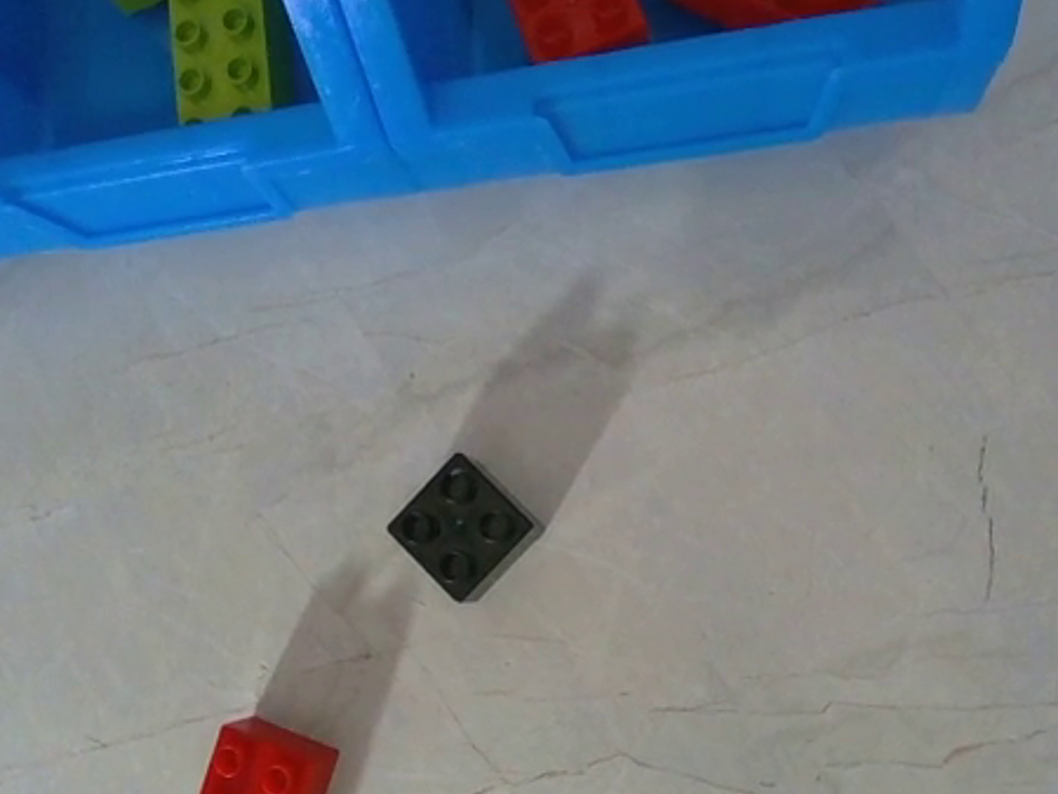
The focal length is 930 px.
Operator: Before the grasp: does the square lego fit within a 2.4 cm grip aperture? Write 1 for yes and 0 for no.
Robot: 0
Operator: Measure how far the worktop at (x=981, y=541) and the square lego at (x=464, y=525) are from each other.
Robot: 14.6 cm
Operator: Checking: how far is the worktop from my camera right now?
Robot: 25.7 cm
